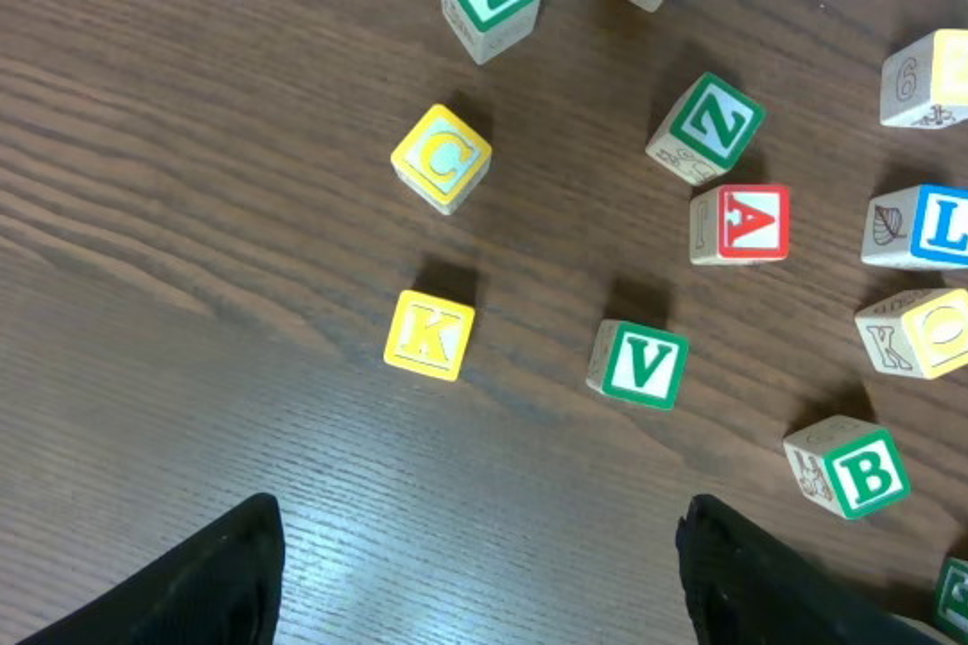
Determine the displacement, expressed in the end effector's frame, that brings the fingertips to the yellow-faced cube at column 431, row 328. 1.8 centimetres left, 3.0 centimetres down, 13.3 centimetres forward
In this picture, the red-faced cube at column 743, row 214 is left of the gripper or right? Right
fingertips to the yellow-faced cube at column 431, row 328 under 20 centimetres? Yes
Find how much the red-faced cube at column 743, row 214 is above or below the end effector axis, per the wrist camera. 1.0 centimetres up
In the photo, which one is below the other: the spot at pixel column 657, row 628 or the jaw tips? The spot at pixel column 657, row 628
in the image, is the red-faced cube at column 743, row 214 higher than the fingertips Yes
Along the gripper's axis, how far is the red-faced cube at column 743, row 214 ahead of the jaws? ~15.5 centimetres
